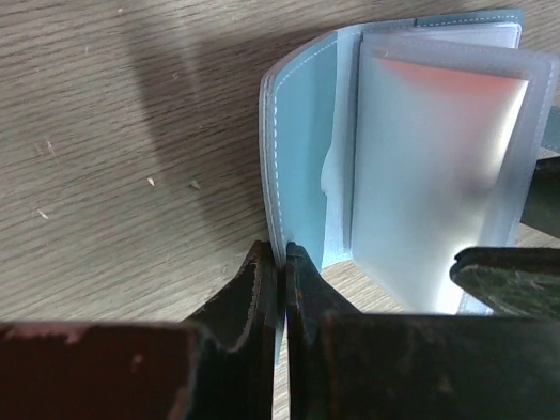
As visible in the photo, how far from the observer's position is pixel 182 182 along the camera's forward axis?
0.148 meters

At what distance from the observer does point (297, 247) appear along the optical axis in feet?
0.433

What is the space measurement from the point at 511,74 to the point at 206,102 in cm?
9.1

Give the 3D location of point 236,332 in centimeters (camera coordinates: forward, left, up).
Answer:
(7.1, 0.7, -2.1)

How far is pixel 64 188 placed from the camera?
0.132m

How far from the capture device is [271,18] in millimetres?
136

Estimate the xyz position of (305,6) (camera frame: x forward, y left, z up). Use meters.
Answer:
(0.139, -0.008, 0.068)

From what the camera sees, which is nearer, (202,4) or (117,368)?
(117,368)

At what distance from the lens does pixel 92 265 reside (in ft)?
0.485

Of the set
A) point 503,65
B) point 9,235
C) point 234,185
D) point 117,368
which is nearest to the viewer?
point 117,368

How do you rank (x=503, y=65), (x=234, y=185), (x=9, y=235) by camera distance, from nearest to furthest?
(x=503, y=65), (x=9, y=235), (x=234, y=185)

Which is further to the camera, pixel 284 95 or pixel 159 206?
pixel 159 206

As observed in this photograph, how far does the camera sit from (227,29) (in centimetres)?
13.2

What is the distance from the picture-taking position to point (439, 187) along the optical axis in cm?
13.4

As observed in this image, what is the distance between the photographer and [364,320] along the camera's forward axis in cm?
3.4

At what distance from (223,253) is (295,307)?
8.7 centimetres

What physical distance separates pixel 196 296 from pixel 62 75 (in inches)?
3.76

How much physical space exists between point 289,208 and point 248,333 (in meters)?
0.073

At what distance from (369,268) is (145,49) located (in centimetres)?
12.2

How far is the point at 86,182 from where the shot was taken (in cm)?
13.4

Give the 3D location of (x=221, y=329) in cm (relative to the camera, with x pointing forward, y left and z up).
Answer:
(7.3, 1.0, -2.1)

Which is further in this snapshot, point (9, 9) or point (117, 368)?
point (9, 9)

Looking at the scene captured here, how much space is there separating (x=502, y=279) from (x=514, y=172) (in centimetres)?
3.0
